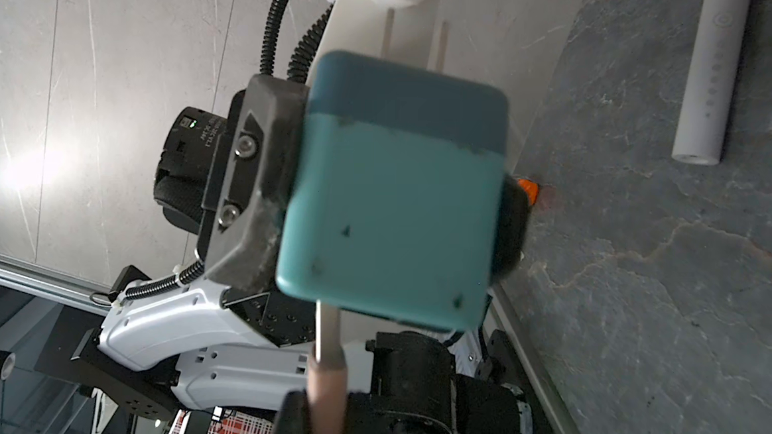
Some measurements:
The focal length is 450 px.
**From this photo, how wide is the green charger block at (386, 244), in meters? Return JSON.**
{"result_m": 0.037}

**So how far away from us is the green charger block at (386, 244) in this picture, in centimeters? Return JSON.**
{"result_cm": 8.0}

